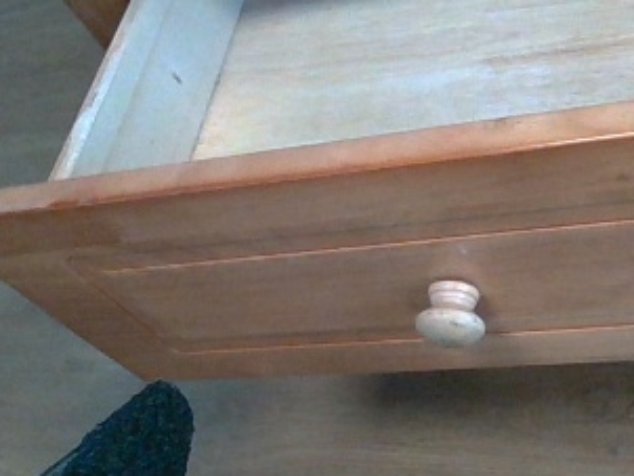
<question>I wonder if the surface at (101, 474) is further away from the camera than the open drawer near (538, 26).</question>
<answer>no</answer>
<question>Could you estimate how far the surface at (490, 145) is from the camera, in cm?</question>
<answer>23.7 cm</answer>
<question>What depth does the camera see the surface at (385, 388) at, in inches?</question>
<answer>27.2 in</answer>
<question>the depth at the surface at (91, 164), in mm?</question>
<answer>383 mm</answer>
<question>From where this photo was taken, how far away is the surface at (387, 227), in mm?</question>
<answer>280 mm</answer>
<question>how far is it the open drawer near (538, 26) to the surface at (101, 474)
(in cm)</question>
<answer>37.4 cm</answer>
